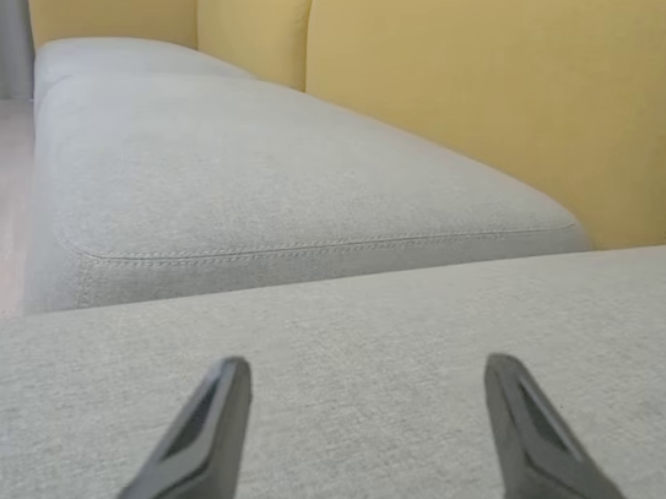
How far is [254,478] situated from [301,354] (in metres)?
0.079

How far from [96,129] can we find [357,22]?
0.685 m

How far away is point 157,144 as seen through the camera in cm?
68.7

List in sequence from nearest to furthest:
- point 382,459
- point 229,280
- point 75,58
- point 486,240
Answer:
point 382,459, point 229,280, point 486,240, point 75,58

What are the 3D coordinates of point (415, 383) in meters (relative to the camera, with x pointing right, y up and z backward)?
(0.031, -0.050, -0.221)

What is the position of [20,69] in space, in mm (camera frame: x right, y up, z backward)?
(-1563, 895, -3198)

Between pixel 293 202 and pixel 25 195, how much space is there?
1401mm

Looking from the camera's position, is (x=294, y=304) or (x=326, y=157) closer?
(x=294, y=304)

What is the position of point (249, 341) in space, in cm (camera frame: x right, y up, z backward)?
(-3.5, -3.9, -25.3)

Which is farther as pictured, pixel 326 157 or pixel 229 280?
pixel 326 157

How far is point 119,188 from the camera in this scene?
0.564 meters

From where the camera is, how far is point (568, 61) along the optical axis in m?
0.750

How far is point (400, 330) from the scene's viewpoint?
0.266 m

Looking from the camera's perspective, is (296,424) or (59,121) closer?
(296,424)

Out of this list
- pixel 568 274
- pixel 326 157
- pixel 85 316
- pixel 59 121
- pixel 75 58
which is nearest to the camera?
pixel 85 316

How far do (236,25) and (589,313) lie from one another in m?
1.947

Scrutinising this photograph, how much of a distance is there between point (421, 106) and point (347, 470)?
3.120 feet

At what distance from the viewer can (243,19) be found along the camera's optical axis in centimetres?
196.3

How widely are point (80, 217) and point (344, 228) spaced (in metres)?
0.223

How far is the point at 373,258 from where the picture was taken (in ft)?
1.760

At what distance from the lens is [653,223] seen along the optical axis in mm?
653

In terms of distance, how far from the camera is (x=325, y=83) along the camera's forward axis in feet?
4.774

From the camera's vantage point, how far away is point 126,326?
0.269 meters
